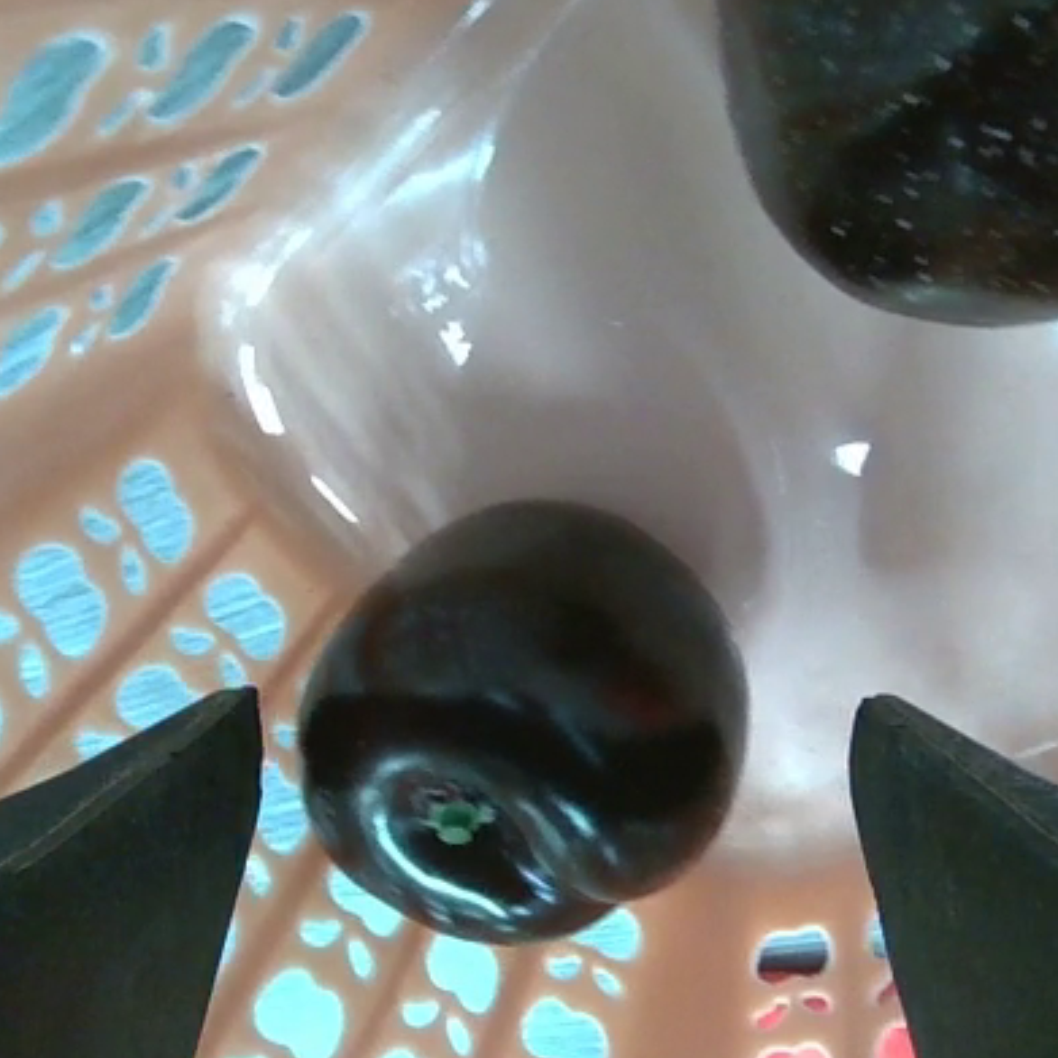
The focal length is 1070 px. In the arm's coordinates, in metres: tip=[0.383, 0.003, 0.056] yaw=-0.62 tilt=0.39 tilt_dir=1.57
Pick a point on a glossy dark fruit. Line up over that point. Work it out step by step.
Glossy dark fruit: pixel (523, 707)
Where the gripper would land: (551, 713)
Error right in the picture ≈ -0.003 m
Error up in the picture ≈ 0.005 m
Picture right, in the arm's axes = (cos(yaw), sin(yaw)) = (cos(-0.62), sin(-0.62)) = (0.814, -0.581)
Picture up, in the arm's axes = (-sin(yaw), cos(yaw)) = (0.581, 0.814)
Move = error right × picture right + error up × picture up = -0.003 × (0.814, -0.581) + 0.005 × (0.581, 0.814) = (0.000, 0.006) m
New position = tip + move = (0.383, 0.003) + (0.000, 0.006) = (0.383, 0.009) m
Length of the move = √(0.000² + 0.006²) = 0.006 m
Already lined up (within 0.02 m)? 0.006 < 0.02, so yes
